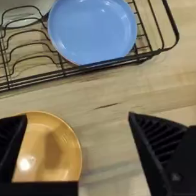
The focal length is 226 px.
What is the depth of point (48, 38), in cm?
48.4
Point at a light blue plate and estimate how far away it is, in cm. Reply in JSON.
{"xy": [91, 25], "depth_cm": 47.0}
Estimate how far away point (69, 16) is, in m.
0.47
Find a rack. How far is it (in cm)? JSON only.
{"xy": [59, 57], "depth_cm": 46.7}
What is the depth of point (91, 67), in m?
0.43
